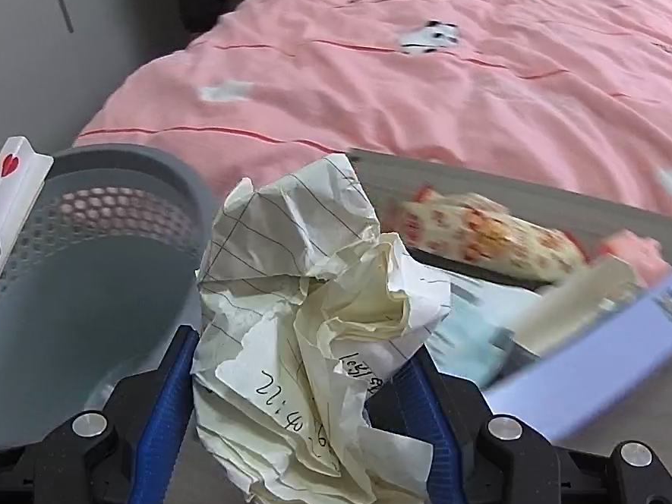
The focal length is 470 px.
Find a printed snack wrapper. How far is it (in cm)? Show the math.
Location: (495, 235)
Endpoints: (475, 267), (496, 202)
Size in pixels = sqrt((496 - 475)^2 + (267 - 202)^2) = 68 px
Physical size: about 3.7 cm
Depth = focal length * physical size / size in pixels = 470 * 3.7 / 68 = 25.6 cm
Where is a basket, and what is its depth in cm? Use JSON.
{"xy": [115, 258], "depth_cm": 41.0}
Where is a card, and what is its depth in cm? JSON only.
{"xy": [9, 186], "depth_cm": 17.8}
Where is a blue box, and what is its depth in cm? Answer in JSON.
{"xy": [601, 349], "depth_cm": 16.1}
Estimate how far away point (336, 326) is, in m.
0.099
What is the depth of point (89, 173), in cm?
36.0
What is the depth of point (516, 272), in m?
0.233
